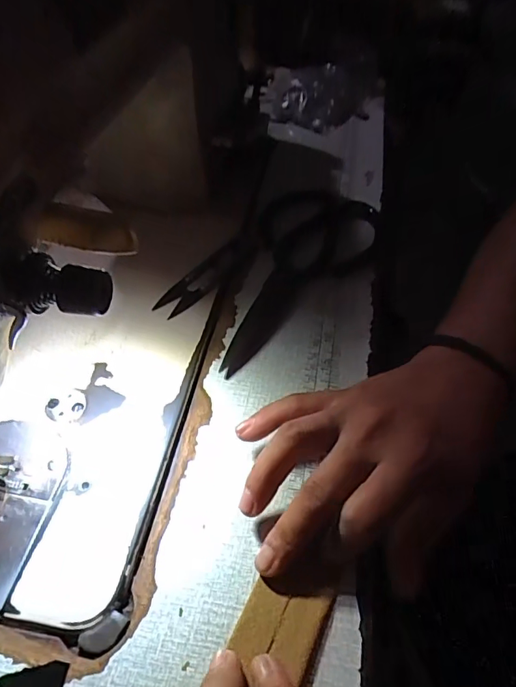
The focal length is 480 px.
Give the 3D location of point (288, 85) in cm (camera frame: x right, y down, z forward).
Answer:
(4.1, -34.5, 64.6)

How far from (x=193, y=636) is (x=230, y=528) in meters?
0.051

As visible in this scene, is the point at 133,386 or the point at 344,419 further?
the point at 133,386

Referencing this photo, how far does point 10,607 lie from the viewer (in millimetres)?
226

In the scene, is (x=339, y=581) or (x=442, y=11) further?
(x=442, y=11)

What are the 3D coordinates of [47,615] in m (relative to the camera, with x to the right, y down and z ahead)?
(-0.098, 0.126, 0.225)

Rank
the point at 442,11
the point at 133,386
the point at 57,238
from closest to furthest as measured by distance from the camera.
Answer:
1. the point at 57,238
2. the point at 133,386
3. the point at 442,11

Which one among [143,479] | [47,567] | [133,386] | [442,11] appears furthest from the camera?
[442,11]

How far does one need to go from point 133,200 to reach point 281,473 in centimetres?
31.4

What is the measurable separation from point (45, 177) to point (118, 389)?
10.92 inches

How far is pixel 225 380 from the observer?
313mm

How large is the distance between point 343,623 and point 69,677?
124 millimetres

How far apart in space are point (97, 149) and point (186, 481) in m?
0.323

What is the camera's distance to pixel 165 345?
0.336 meters

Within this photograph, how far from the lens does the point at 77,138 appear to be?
17.36 inches

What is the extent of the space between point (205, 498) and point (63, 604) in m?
0.082

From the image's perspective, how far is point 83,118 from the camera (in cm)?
42.2

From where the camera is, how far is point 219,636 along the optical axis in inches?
8.75

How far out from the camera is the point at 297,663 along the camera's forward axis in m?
0.213

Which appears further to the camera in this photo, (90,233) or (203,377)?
(203,377)

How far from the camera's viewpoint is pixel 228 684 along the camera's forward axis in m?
0.190

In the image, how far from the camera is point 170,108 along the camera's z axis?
36.7cm

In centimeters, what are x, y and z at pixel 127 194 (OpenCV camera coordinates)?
(-12.1, -13.9, 44.8)
